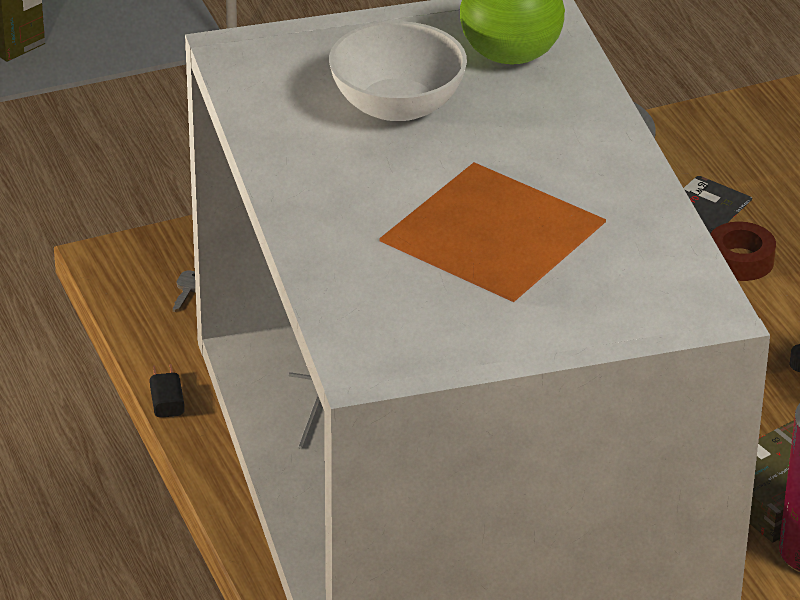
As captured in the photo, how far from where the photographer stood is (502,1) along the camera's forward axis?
2.091 metres

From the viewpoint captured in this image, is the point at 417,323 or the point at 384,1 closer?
the point at 417,323

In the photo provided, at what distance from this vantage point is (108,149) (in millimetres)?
3808

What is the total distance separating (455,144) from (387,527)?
29.5 cm

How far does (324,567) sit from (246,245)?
28.3cm

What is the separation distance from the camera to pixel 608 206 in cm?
200.4

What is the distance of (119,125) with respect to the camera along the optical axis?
12.629 feet

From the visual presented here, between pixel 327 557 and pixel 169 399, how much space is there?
36.5 centimetres

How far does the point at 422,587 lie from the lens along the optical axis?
195.3 cm

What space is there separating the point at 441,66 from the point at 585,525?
35.5 cm

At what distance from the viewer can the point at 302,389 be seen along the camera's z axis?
2.270 m

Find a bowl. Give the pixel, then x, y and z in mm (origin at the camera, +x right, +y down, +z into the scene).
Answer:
(397,69), at (-2, -162, 2115)

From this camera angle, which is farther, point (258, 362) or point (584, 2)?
point (584, 2)

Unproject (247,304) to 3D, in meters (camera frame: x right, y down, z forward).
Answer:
(-0.117, 0.003, 2.306)

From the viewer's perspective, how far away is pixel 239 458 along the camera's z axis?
7.311 ft

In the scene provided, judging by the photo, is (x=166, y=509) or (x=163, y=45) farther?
(x=163, y=45)

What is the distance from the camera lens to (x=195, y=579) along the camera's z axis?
319.4cm

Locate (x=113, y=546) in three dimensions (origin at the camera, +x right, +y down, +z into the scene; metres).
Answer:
(-0.308, 0.265, 3.233)
